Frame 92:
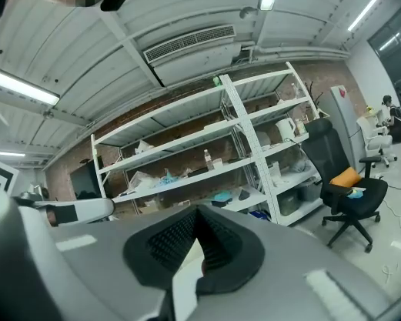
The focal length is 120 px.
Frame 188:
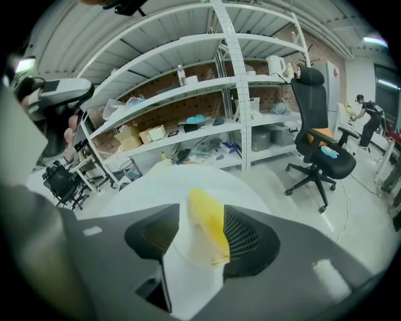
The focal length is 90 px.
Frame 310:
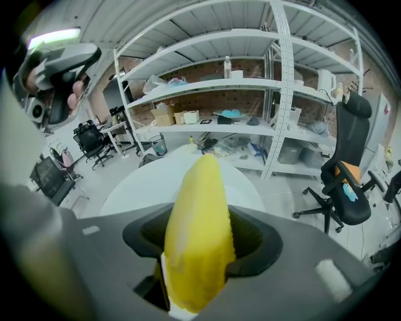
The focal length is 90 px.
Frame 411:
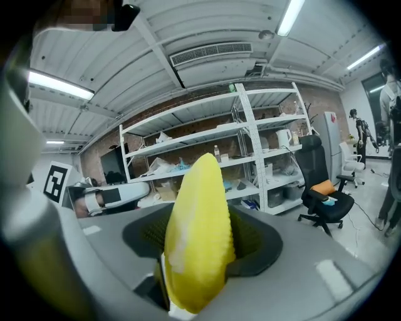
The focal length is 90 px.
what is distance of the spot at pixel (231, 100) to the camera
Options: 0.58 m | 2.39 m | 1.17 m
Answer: 1.17 m
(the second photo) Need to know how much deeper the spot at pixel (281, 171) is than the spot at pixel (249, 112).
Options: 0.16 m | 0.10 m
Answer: 0.16 m
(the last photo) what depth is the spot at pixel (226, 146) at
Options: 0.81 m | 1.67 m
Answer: 1.67 m
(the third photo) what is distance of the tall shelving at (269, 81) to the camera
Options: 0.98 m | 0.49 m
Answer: 0.49 m
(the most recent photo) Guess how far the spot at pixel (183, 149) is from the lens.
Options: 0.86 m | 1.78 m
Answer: 1.78 m
